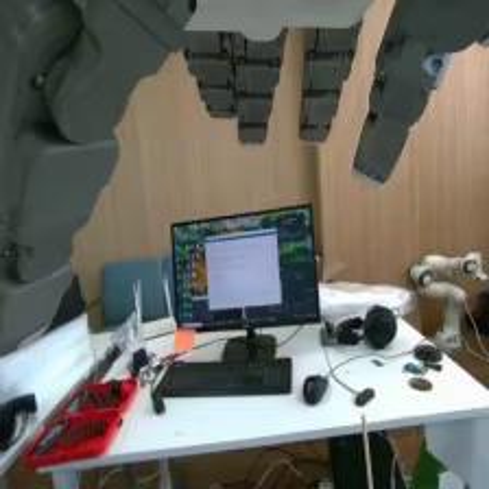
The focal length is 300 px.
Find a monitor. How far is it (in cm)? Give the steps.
Position in the image: (249, 271)
Edge pixels: (176, 287), (315, 278)
Apparent span = √((315 - 176)² + (287 - 278)²) = 139 px
Physical span ≈ 52.5 cm
Distance from the camera = focal length × physical span / apparent span = 300 × 52.5 / 139 = 113.3 cm
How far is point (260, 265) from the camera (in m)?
1.10
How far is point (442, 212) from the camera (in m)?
2.60
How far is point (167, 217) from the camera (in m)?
2.75
